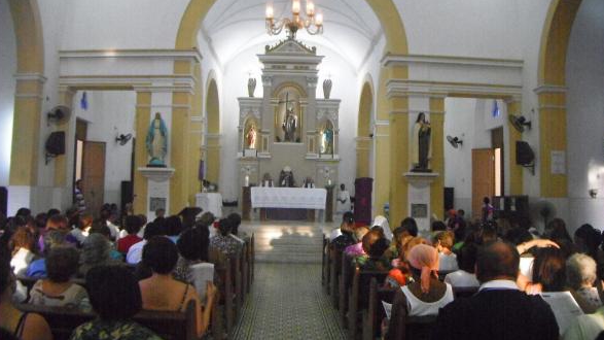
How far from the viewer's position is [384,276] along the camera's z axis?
452 centimetres

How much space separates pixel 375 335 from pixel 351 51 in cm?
1450

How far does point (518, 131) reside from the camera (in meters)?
10.5

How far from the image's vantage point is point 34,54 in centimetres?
971

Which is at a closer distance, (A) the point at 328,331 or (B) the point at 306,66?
(A) the point at 328,331

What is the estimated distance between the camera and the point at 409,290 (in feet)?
10.5

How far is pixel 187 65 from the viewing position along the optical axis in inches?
409

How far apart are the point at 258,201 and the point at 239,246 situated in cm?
819

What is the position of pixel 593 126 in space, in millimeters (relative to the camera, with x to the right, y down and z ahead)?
(5388, -810, 9846)

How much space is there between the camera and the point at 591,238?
579 cm

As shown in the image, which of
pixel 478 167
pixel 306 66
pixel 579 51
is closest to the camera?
pixel 579 51

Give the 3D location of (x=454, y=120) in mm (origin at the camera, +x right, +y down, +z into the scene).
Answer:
(4478, -1468, 15650)

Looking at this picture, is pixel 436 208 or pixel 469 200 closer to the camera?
pixel 436 208

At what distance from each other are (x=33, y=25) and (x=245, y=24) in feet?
23.7

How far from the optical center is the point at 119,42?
414 inches

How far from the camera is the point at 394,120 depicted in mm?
10263

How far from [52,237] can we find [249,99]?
44.2 ft

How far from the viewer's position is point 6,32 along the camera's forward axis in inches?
394

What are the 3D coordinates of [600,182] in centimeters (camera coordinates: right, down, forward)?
(544, 23, 971)

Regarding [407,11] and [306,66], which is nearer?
[407,11]

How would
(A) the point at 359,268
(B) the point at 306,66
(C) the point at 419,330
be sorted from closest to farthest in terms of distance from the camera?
(C) the point at 419,330 → (A) the point at 359,268 → (B) the point at 306,66

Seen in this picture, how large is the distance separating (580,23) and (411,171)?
4.10 meters

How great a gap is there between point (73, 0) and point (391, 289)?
9.62 m
